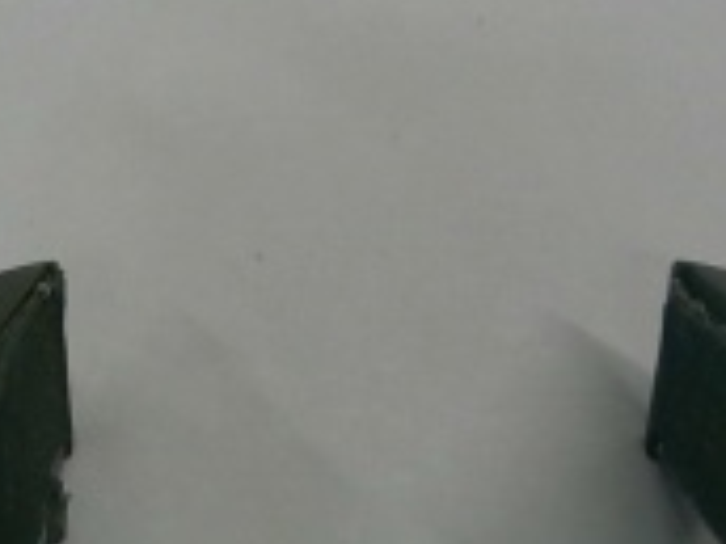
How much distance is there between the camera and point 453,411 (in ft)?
0.367

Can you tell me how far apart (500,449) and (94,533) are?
0.048m

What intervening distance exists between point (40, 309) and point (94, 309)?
0.105 feet

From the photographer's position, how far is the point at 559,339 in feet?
0.386

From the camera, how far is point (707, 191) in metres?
0.130

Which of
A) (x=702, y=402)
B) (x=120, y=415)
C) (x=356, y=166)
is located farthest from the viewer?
(x=356, y=166)

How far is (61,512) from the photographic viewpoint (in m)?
0.101

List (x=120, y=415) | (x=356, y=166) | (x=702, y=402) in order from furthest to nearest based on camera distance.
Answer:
1. (x=356, y=166)
2. (x=120, y=415)
3. (x=702, y=402)

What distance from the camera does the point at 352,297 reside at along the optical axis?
118mm

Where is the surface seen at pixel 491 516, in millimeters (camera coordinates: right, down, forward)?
(14, 28, 106)

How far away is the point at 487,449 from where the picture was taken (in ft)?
0.361

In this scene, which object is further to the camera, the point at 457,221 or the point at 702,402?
the point at 457,221

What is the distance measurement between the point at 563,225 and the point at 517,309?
1.5 centimetres

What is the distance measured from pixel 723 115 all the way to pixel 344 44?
0.056 metres

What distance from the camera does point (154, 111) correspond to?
13.0 centimetres

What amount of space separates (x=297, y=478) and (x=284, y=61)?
0.063 metres

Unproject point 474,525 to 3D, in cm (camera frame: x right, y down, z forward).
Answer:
(1.2, 2.9, 10.6)

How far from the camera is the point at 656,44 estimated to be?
5.62 inches

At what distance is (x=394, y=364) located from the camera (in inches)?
4.49

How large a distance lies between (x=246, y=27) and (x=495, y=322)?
0.060 metres

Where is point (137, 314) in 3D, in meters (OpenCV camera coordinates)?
(-0.029, 0.005, 0.115)

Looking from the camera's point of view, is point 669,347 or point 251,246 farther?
point 251,246

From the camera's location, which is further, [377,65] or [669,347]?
[377,65]
